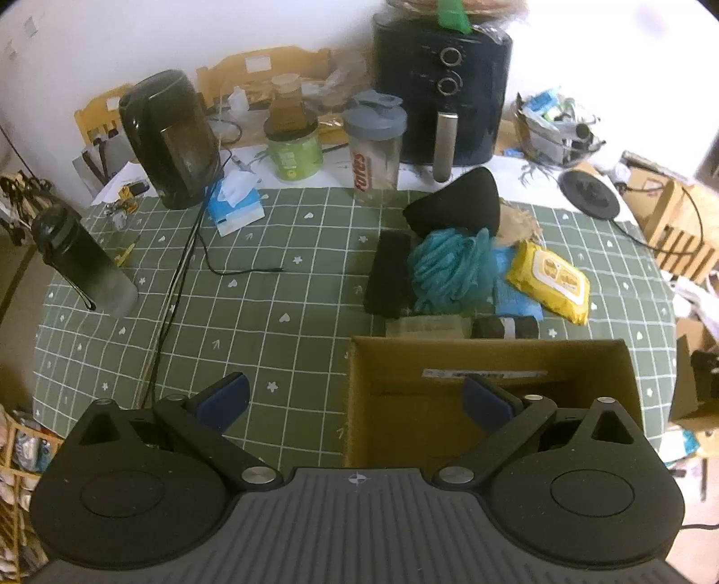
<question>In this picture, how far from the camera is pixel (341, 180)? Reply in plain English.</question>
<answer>Approximately 59.8 centimeters.</answer>
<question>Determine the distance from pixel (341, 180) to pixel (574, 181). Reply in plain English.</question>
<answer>~50.0 centimeters</answer>
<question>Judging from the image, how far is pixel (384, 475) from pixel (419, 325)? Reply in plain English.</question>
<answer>Roughly 37.0 centimeters in a straight line.</answer>
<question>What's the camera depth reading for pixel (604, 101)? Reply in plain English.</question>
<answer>Maybe 64.2 centimeters.</answer>
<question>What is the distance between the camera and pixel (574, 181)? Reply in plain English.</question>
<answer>Estimated at 57.3 centimeters.</answer>
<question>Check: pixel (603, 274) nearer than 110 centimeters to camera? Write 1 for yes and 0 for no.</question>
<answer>1</answer>
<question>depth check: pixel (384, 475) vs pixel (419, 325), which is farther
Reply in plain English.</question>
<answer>The more distant is pixel (419, 325).</answer>
